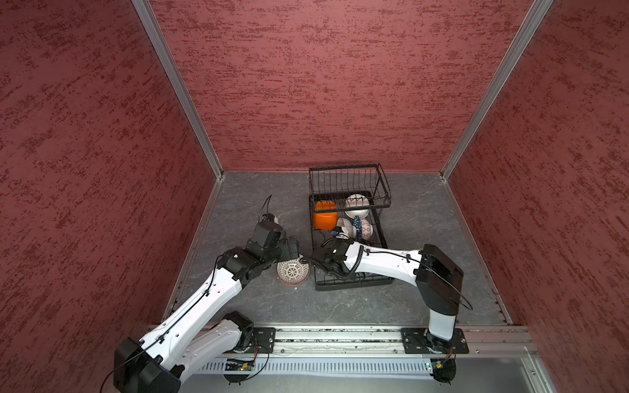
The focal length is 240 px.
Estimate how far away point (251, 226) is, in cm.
102.5
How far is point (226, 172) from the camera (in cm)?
124.7
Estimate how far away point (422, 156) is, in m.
1.199
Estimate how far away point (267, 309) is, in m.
0.813
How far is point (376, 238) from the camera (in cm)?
98.1
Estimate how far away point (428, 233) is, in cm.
101.4
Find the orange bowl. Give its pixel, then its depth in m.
(326, 220), 0.972 m
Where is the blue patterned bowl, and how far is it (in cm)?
(364, 228), 89.3 cm
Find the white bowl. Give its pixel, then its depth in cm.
(362, 213), 101.1 cm
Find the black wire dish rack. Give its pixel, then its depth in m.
(343, 200), 1.090 m
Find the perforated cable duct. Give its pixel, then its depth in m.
(211, 365), 0.712 m
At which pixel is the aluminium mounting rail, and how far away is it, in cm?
(292, 340), 76.4 cm
